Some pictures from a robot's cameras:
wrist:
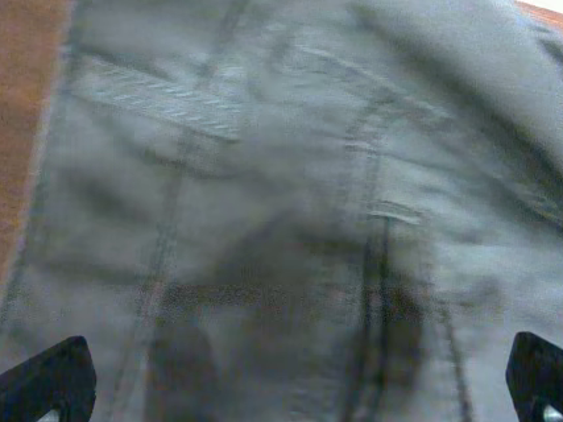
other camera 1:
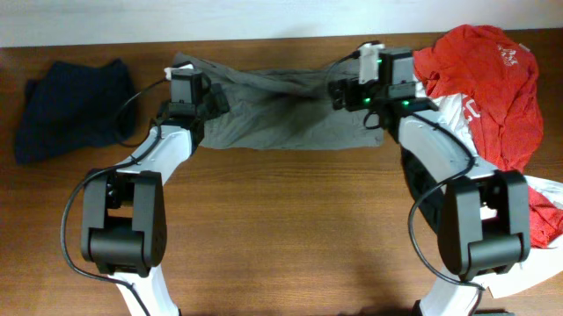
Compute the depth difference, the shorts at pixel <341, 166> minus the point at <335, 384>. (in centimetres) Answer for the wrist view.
2.9
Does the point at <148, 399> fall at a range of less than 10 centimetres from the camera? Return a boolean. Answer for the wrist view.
false
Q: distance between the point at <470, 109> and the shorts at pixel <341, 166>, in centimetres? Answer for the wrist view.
7.3
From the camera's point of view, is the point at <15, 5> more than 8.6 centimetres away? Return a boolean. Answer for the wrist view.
true
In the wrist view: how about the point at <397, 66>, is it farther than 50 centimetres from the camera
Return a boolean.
false
